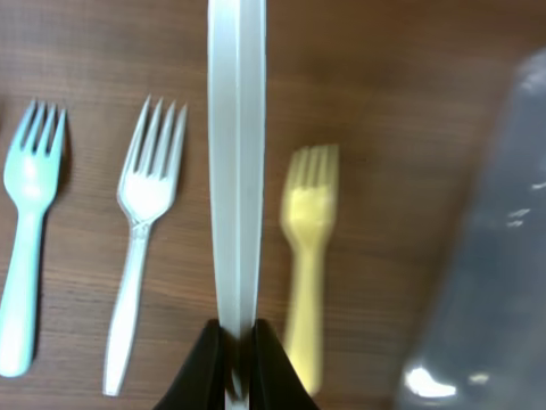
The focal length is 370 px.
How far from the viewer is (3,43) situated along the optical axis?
165 mm

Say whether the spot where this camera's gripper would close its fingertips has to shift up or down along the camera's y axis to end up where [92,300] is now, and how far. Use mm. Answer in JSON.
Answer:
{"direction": "down", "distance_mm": 21}

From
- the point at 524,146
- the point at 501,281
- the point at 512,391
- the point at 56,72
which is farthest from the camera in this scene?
the point at 512,391

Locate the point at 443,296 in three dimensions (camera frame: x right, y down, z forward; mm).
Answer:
(106, 58, 241)

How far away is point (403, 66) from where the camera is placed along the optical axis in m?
0.200

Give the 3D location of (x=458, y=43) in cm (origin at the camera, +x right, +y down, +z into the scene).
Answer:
(9.7, -8.4, 20.1)

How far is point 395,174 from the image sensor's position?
0.214m

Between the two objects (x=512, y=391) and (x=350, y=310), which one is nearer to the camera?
(x=350, y=310)

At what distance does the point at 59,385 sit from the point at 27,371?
0.020m

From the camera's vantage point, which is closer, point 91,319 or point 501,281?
point 91,319

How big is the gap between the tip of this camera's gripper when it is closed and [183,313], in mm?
132

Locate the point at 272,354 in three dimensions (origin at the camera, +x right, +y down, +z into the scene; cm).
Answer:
(0.0, 2.9, 7.2)

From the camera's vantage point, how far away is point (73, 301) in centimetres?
20.2

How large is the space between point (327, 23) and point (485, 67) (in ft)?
0.296

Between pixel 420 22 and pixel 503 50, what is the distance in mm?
49

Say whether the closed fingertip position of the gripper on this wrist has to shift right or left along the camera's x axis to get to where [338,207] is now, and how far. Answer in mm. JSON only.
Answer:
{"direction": "right", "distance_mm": 46}

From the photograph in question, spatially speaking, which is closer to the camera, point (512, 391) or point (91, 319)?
point (91, 319)

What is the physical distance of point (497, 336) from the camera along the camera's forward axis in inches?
10.05

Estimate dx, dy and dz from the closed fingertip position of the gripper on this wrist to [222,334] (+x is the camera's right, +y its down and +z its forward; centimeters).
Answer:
(-0.2, -0.5, -1.2)

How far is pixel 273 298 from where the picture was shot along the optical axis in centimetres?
22.2

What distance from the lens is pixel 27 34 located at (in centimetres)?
16.6

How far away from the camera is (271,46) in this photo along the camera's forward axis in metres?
0.186

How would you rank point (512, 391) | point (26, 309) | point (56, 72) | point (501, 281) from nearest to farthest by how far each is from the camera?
point (56, 72) < point (26, 309) < point (501, 281) < point (512, 391)

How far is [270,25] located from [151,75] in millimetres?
64

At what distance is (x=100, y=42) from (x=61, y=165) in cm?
6.5

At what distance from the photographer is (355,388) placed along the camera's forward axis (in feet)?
0.817
